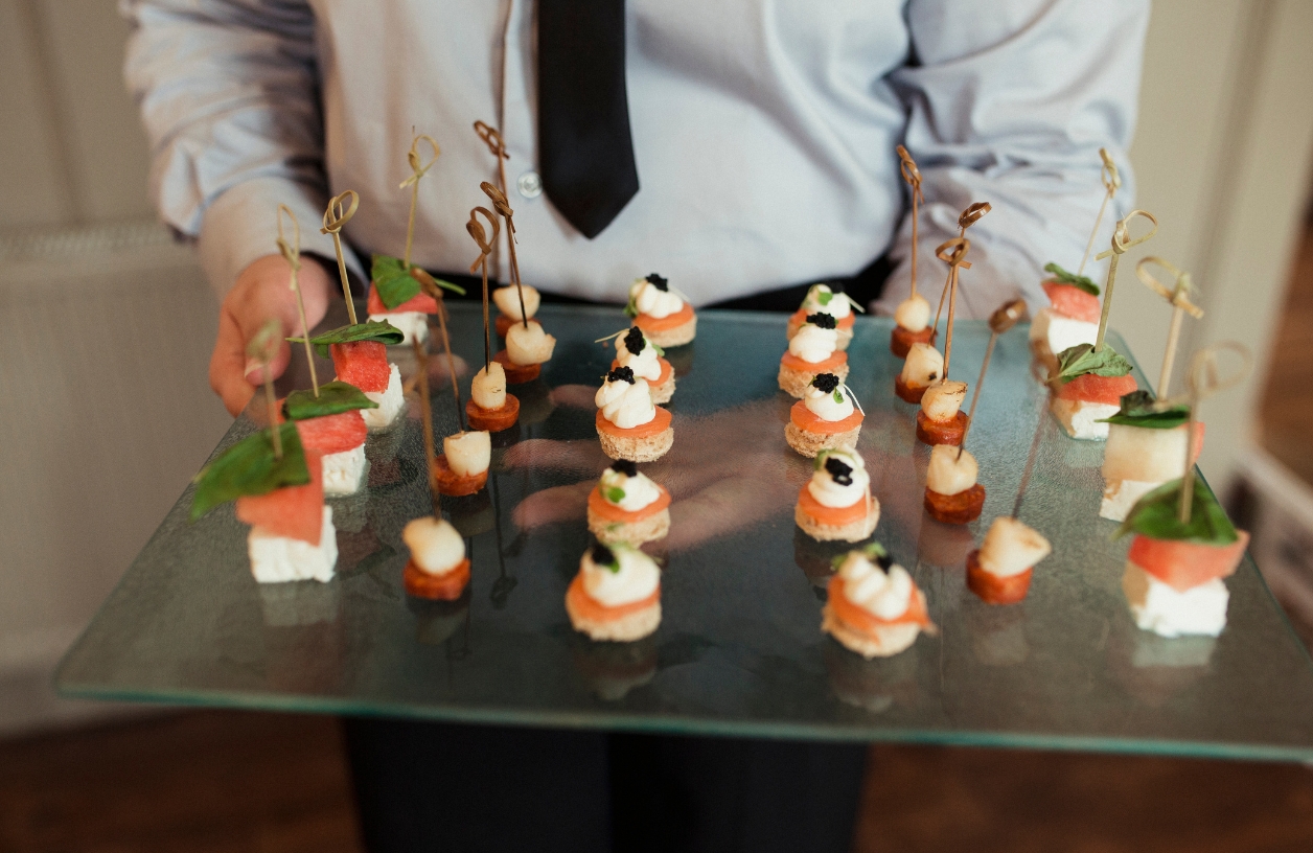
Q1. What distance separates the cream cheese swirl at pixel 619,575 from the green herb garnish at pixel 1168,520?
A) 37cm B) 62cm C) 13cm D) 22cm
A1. D) 22cm

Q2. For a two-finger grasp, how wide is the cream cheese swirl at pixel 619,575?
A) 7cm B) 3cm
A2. B) 3cm

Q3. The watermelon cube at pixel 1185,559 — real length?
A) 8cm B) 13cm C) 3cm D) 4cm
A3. D) 4cm

